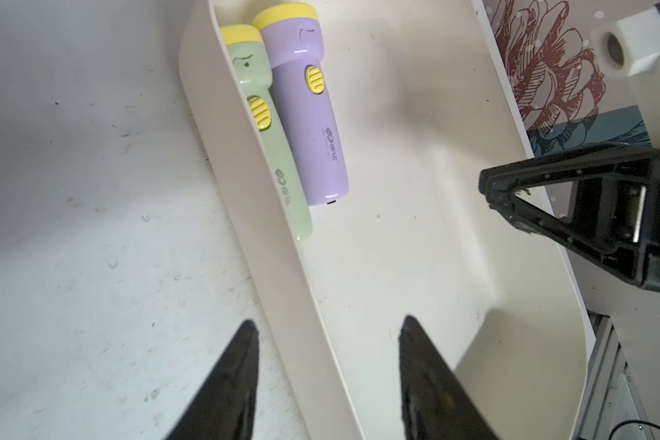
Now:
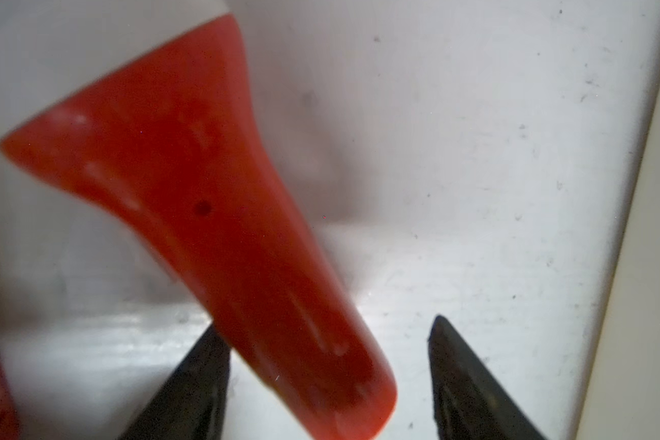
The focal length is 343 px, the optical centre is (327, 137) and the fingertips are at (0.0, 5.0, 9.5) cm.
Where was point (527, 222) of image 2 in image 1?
[130, 262]
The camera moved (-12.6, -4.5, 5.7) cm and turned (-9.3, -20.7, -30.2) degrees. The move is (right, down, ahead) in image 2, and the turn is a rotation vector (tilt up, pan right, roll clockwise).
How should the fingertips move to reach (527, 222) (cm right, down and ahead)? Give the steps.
In image 1: (130, 262)
Lens distortion: small
Without the rotation = (130, 262) rotated by (9.3, 20.7, 30.2) degrees = (254, 124)
Disparity in x = 254 - 527 = -273 px
Pixels from centre = 254 - 327 = -73 px
Depth = (focal length × move right - pixels from centre × move ahead) / disparity = (343 × (-12.6) - (-73) × 5.7) / (-273) = (-4321.8 - (-416.1)) / (-273) = -3905.7 / (-273) = 14.3 cm
Right of the camera ≈ 8.4 cm
Down from the camera ≈ 3.4 cm
From the fingertips = (right, down, depth) - fingertips = (8.4, 3.4, 14.3) - (0.0, 5.0, 9.5) = (8.4, -1.6, 4.8) cm
Between the fingers? no
